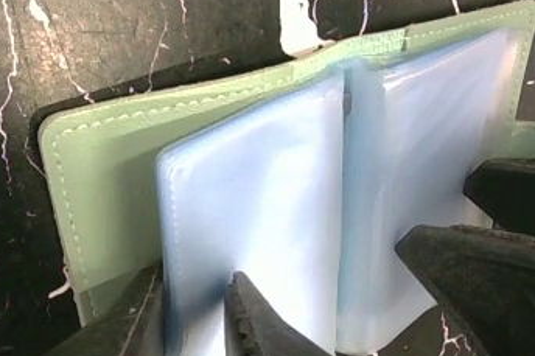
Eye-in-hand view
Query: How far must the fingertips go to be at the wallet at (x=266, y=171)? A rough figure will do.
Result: 3 cm.
